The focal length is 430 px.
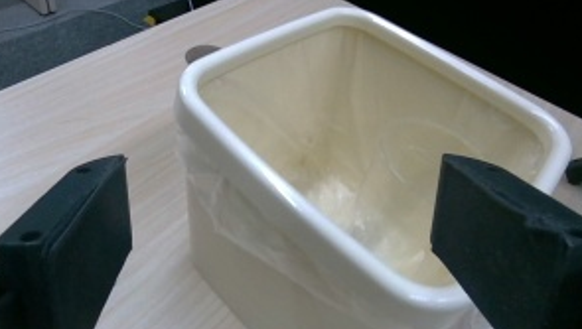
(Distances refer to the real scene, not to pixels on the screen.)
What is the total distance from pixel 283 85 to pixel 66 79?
0.250 m

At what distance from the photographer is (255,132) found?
0.285 metres

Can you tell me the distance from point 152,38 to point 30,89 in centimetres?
14.5

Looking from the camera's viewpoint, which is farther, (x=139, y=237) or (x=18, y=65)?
(x=18, y=65)

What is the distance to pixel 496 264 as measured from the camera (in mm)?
83

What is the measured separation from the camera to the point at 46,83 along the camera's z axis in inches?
15.33

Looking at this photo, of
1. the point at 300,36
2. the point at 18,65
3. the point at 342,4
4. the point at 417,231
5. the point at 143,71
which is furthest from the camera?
the point at 18,65

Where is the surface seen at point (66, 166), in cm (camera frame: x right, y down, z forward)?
(-18.3, 0.2, 33.2)

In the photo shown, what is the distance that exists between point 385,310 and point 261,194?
0.062 m

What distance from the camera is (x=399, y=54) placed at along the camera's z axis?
275 millimetres

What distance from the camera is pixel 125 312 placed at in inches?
10.56

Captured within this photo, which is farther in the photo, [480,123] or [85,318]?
[480,123]

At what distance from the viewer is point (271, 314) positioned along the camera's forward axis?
24.1 centimetres

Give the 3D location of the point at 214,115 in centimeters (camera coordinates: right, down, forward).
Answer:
(-3.3, -2.1, 18.2)

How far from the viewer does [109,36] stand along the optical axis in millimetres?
1511

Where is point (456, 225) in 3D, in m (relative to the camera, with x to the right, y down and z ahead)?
(0.035, 0.013, 0.094)

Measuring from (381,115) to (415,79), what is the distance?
0.126 ft

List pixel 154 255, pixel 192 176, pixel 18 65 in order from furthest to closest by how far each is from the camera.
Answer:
pixel 18 65 → pixel 154 255 → pixel 192 176

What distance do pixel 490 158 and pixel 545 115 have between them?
0.041 metres

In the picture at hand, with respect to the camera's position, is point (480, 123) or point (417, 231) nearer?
point (480, 123)

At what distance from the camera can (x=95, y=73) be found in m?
0.412

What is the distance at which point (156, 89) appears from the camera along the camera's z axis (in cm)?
41.3

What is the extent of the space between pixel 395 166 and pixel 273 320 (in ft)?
0.470
